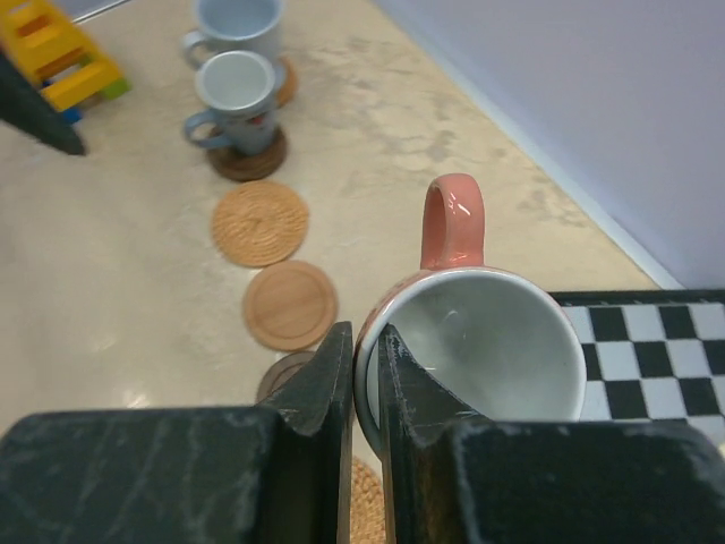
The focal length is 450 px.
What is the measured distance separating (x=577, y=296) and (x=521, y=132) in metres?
0.215

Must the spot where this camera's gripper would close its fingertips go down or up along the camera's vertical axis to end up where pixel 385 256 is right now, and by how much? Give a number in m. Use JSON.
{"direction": "up", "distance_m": 0.041}

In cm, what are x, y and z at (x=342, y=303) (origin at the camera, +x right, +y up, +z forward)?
(-2.8, -2.4, 43.8)

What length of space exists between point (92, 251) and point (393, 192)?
0.313m

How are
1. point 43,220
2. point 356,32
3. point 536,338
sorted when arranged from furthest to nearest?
point 356,32 → point 43,220 → point 536,338

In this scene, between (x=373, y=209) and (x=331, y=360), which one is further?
(x=373, y=209)

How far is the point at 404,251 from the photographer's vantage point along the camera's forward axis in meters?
0.462

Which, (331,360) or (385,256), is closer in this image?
(331,360)

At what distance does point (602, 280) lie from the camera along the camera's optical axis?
1.521ft

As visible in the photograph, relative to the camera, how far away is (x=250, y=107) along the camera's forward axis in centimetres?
39.9

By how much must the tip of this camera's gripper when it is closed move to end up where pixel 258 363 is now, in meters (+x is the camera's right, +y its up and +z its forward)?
(-0.103, -0.060, 0.265)

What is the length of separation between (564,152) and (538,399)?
44.8cm

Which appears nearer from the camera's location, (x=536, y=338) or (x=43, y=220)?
(x=536, y=338)

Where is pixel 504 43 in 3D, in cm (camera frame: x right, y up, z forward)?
(15.1, 26.6, 50.1)

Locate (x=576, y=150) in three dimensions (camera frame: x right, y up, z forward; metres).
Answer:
(0.233, 0.146, 0.503)

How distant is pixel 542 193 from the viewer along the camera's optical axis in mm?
497

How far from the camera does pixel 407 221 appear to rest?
0.474 meters

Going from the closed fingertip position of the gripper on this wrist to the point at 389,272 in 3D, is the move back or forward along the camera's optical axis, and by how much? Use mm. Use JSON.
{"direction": "forward", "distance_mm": 303}

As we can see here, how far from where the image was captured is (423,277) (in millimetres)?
129

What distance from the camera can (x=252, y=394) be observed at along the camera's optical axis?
404 millimetres

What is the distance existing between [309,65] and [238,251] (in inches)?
10.11

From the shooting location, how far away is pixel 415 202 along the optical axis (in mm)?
482

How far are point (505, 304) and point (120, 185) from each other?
46.0 centimetres

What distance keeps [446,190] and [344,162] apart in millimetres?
373

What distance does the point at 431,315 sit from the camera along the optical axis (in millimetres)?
175

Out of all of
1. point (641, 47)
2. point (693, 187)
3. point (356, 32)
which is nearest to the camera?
point (641, 47)

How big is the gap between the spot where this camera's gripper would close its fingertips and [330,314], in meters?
0.280
